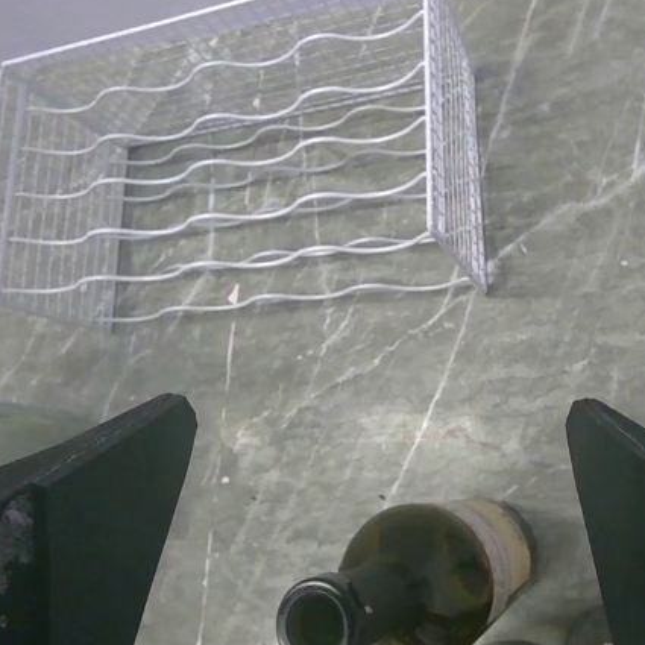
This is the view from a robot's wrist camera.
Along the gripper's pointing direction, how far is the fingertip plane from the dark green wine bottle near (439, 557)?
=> roughly 28 millimeters
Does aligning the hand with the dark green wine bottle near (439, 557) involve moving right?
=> yes
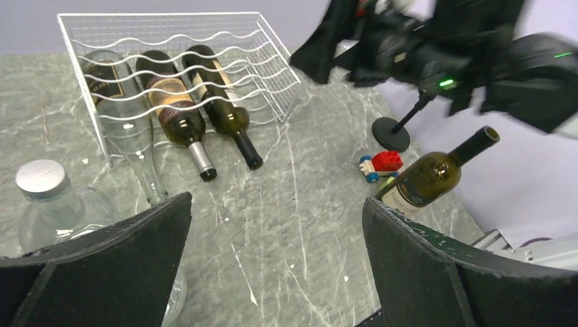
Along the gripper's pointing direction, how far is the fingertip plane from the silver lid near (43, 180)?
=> roughly 58 millimeters
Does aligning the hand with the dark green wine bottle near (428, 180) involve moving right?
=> yes
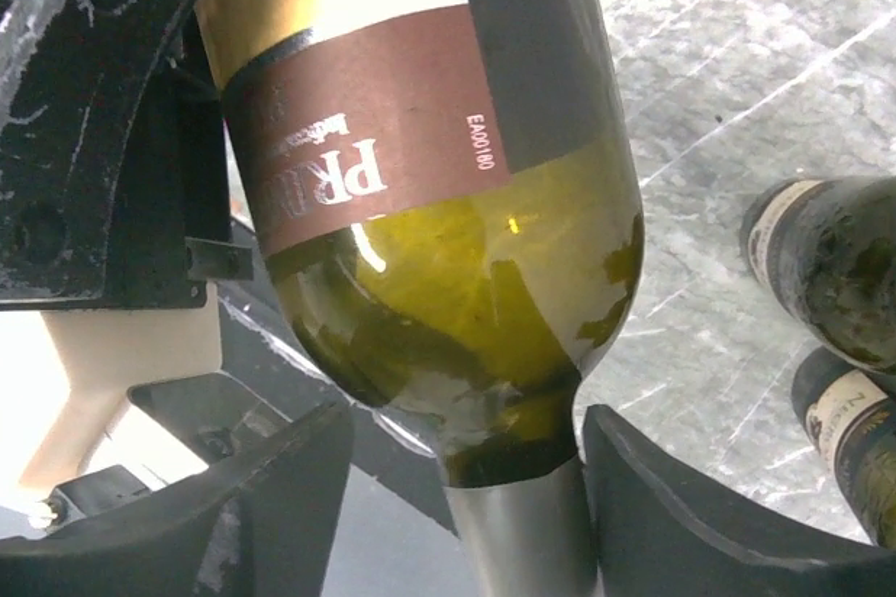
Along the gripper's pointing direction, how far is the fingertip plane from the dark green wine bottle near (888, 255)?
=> roughly 73 millimeters
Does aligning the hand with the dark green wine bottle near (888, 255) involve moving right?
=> yes
